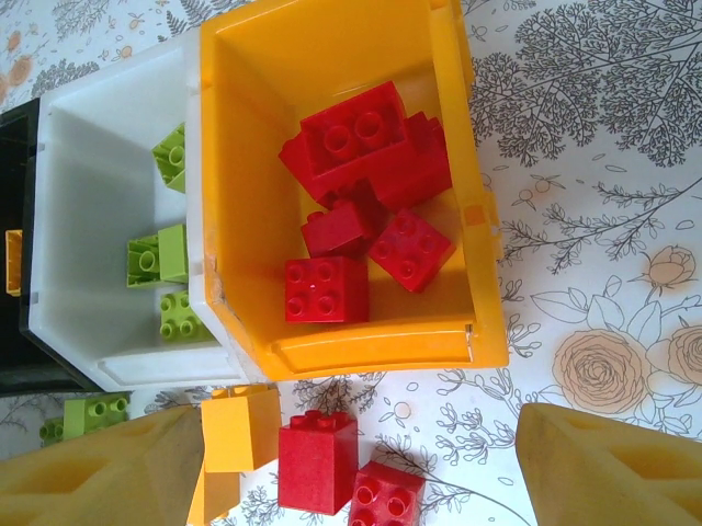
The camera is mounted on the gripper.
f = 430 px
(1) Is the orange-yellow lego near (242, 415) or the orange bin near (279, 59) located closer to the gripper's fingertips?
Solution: the orange-yellow lego
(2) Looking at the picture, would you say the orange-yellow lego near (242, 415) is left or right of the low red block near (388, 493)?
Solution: left
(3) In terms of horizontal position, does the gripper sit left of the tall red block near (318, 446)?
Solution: no
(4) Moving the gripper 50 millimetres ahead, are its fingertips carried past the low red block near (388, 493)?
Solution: no
